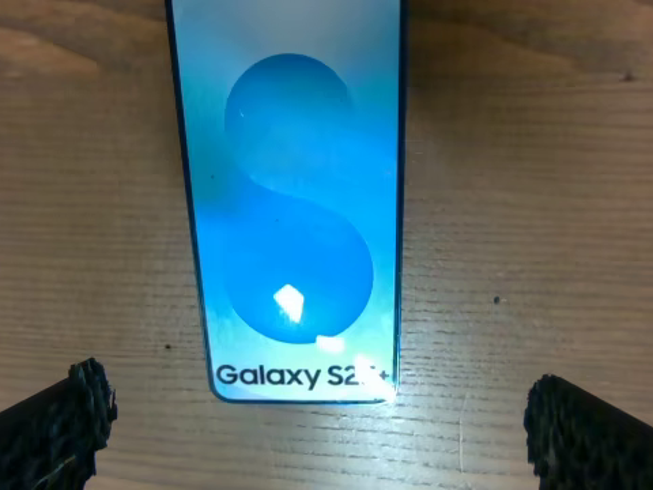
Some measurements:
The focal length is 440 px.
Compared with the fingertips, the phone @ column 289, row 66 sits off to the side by 0.8 cm to the left.
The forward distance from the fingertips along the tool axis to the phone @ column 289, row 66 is 7.9 cm.
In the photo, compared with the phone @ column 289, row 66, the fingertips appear lower.
